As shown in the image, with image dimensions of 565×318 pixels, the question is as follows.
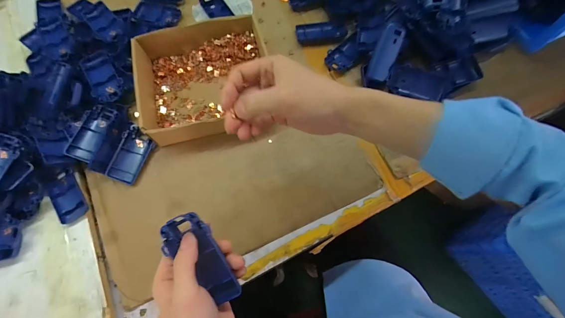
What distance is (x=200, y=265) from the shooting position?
0.282m

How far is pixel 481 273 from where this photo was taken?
109.5 cm

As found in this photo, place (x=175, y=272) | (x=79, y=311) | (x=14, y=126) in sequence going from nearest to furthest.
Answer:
(x=175, y=272) → (x=79, y=311) → (x=14, y=126)

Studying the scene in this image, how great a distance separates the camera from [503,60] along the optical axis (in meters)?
0.525

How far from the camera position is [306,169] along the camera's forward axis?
1.563 ft

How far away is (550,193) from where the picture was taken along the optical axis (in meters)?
0.259

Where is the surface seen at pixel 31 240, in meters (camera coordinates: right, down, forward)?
(-0.383, 0.124, 0.446)

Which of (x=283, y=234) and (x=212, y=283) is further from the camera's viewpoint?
(x=283, y=234)

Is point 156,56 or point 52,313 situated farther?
point 156,56

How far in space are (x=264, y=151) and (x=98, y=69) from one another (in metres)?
0.317

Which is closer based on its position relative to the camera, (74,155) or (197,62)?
(74,155)

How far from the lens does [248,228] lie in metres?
0.454

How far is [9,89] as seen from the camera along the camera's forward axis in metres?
0.452

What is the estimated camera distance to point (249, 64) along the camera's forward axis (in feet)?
0.949

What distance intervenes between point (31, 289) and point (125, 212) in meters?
0.158

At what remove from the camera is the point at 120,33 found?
0.521 m

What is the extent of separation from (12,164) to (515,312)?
1.440m

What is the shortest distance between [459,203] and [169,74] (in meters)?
1.041

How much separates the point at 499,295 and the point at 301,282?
742 mm

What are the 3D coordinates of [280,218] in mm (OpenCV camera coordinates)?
(-4, 94, 466)

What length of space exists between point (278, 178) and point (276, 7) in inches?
13.61

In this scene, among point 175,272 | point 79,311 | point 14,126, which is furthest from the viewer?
point 14,126

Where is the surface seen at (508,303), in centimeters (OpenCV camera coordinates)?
(80.0, 51.2, 103.6)
